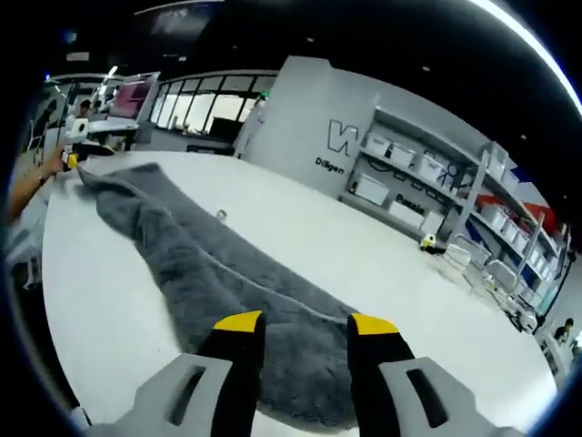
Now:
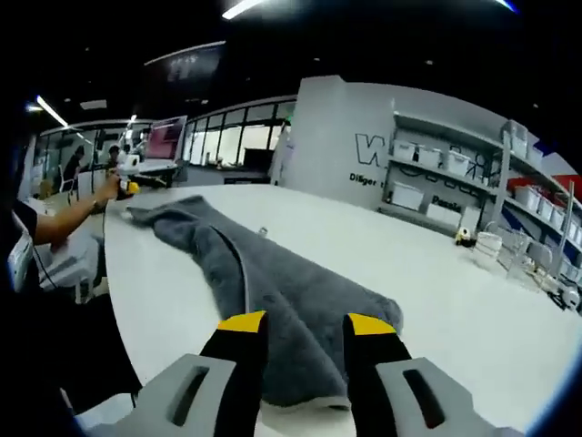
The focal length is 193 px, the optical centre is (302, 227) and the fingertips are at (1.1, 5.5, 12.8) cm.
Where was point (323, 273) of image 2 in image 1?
[289, 277]
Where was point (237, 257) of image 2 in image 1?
[191, 247]
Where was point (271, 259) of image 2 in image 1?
[230, 254]
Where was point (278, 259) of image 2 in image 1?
[239, 254]
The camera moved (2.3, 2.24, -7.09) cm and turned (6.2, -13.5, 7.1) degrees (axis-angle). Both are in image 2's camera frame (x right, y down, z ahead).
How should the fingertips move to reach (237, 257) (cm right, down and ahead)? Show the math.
In image 1: (191, 247)
Lens distortion: too large to triangulate
Estimated depth ≈ 28.2 cm
Right of the camera ≈ -9.9 cm
Down from the camera ≈ 4.5 cm
From the fingertips = (right, down, depth) − fingertips = (-9.9, 4.5, 28.2) − (1.1, 5.5, 12.8) = (-11.0, -1.0, 15.4) cm
Between the fingers? no
